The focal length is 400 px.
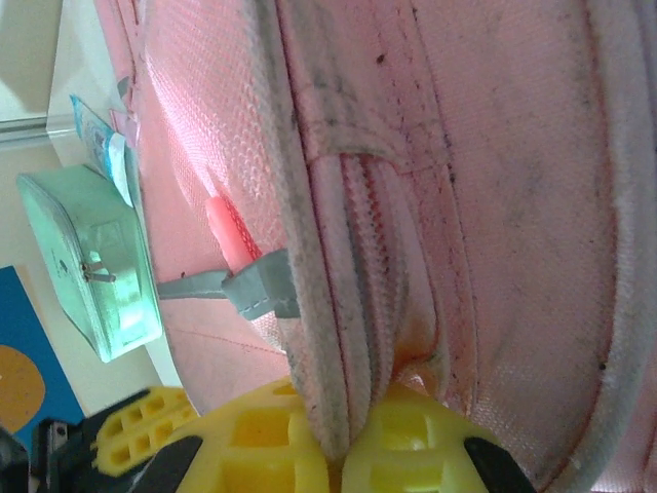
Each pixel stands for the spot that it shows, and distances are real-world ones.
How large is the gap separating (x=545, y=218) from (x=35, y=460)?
0.926 feet

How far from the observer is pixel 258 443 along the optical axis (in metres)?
0.07

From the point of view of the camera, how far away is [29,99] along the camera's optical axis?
2.219 feet

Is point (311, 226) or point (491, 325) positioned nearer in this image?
point (311, 226)

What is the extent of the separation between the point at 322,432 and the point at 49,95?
0.83 metres

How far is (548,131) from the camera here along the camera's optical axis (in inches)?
3.12

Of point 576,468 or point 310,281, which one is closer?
point 310,281

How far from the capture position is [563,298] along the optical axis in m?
0.09

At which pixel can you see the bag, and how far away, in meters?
[339, 339], 0.065 meters

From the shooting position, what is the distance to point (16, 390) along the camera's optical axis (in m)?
0.67

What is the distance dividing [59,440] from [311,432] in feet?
0.82

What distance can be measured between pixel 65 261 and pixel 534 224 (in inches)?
24.74

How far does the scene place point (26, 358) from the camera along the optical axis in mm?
688

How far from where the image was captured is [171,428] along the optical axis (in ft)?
0.74

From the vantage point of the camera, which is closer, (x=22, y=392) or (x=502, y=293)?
(x=502, y=293)

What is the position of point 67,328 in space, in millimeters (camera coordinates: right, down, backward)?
(-474, 149, -730)

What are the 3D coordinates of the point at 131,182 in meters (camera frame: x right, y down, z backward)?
(-0.239, -0.079, -0.493)

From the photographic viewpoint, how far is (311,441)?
6.2 cm
